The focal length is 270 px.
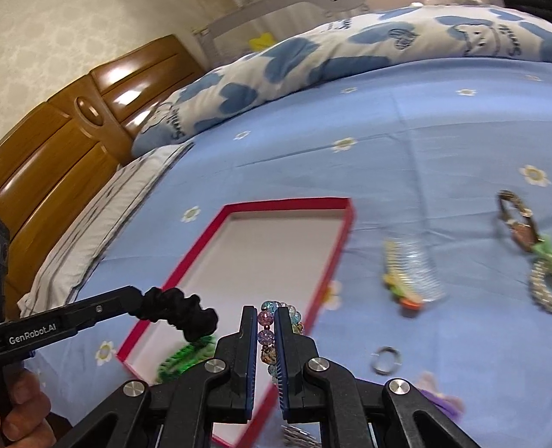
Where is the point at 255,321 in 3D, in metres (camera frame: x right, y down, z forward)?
(-0.008, 0.040, 0.104)

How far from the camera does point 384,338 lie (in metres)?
0.192

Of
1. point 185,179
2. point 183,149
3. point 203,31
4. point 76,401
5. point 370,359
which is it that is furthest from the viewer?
point 203,31

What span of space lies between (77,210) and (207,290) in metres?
0.882

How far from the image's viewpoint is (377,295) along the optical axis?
226 millimetres

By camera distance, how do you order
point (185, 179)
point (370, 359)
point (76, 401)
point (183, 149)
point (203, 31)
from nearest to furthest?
point (370, 359) < point (76, 401) < point (185, 179) < point (183, 149) < point (203, 31)

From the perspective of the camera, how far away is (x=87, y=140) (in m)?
0.895

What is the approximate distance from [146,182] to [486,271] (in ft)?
2.691

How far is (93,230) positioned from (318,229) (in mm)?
607

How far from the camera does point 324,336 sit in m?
0.217

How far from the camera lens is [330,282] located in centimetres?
25.7

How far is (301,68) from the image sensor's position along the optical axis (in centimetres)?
74.5

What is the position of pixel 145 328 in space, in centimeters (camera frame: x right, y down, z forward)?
(-16.9, 13.5, 29.5)

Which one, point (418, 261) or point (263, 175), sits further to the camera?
point (263, 175)

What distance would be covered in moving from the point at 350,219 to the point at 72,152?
1.111m

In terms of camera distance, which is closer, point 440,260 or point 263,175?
point 440,260

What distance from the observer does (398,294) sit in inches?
8.20

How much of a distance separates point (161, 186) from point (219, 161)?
0.691 feet

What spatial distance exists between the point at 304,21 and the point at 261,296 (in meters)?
1.569

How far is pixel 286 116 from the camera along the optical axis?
0.668 meters

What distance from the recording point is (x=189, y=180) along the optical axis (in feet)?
2.086

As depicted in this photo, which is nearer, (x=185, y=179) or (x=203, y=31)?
(x=185, y=179)

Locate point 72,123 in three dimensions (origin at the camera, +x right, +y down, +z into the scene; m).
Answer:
(-0.865, -0.462, 0.832)
